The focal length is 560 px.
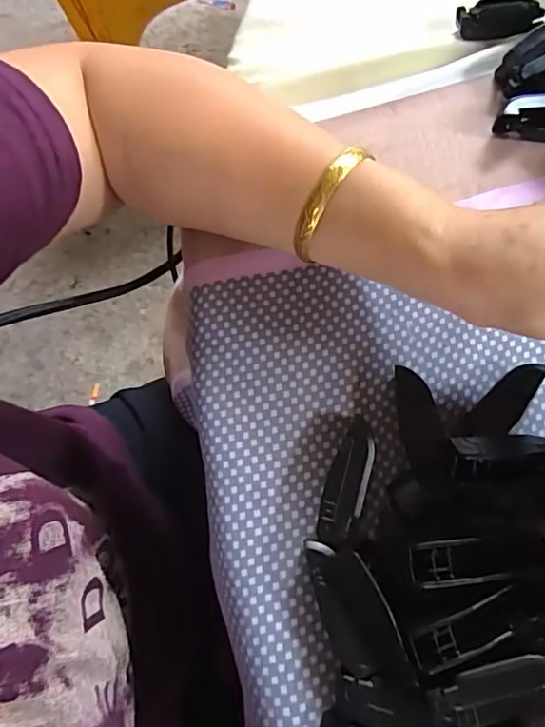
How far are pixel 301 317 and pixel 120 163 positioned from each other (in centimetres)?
11.2

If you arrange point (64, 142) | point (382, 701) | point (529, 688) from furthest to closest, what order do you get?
point (64, 142) → point (382, 701) → point (529, 688)

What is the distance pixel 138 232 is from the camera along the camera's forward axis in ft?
3.895

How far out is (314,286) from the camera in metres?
0.276

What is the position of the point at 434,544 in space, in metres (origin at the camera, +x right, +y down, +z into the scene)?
(0.065, 0.069, 0.216)

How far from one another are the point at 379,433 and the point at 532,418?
0.240 ft

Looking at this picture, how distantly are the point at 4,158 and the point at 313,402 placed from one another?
16.5 centimetres

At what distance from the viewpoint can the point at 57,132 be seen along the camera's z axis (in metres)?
0.248

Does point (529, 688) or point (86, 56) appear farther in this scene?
point (86, 56)

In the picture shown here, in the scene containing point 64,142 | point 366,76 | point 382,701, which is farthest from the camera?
point 366,76

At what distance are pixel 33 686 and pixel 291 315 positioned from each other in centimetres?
18.2

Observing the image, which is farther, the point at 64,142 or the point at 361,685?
the point at 64,142

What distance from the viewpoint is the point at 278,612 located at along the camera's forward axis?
25.2cm

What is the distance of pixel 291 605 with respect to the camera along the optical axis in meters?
0.251

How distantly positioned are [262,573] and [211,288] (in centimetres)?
13.6

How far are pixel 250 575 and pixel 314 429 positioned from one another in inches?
2.69

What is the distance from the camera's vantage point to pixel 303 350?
0.272m

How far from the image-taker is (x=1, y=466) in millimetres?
260

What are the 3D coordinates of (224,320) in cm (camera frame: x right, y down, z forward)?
(-2.1, -2.3, 28.1)

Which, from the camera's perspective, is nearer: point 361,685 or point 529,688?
point 529,688

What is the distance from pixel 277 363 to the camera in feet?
0.894

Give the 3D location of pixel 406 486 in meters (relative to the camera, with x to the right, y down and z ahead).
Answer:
(0.062, 0.054, 0.248)

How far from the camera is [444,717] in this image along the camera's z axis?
206 mm
